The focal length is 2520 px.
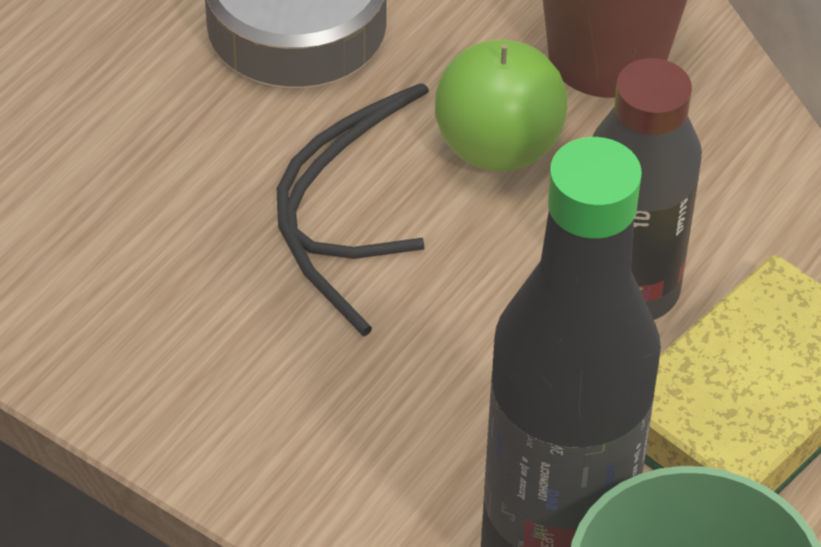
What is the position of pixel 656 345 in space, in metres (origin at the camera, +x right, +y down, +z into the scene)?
(0.088, 0.026, 0.900)

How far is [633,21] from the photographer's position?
1.124m

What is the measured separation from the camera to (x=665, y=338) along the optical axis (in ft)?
3.553

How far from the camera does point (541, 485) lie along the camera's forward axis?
3.043 ft

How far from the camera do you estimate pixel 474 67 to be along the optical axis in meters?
1.110

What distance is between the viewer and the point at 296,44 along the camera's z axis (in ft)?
3.764

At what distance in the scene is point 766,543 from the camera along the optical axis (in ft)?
3.030

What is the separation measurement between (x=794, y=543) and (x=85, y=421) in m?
0.311

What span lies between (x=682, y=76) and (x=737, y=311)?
11.0cm

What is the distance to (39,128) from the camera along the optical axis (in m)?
1.155

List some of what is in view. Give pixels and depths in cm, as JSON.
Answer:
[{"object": "bottle", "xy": [571, 359], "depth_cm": 87.7}]

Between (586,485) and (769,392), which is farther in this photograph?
(769,392)

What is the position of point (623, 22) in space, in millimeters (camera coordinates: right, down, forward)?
(95, -112, 1124)

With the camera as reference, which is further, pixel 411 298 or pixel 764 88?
pixel 764 88

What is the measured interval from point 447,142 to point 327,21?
0.270 feet

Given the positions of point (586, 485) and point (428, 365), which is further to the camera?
point (428, 365)

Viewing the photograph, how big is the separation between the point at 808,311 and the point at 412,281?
0.565 feet

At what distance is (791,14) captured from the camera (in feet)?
3.787
